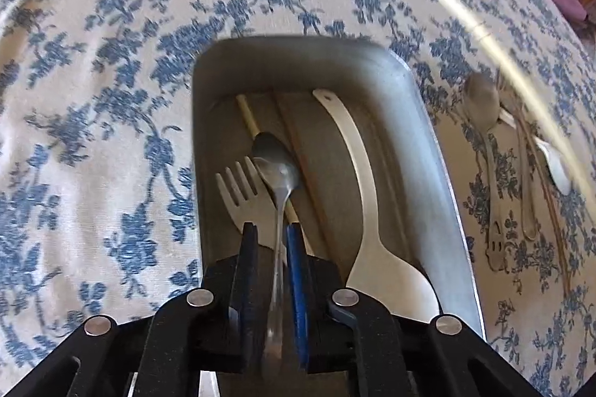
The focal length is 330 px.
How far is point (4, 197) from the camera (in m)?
0.161
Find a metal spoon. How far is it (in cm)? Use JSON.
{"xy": [480, 93], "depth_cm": 24.2}
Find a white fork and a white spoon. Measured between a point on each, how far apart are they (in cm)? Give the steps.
White fork: pixel (247, 203), depth ≈ 17.9 cm
White spoon: pixel (380, 274), depth ≈ 16.3 cm
Offset in the image plane ≈ 8.0 cm
Depth offset = 17.9 - 16.3 = 1.6 cm
Total distance = √(offset in the image plane² + depth offset²) = √(8.0² + 1.6²) = 8.2 cm
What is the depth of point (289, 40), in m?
0.178
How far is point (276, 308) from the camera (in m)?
0.158
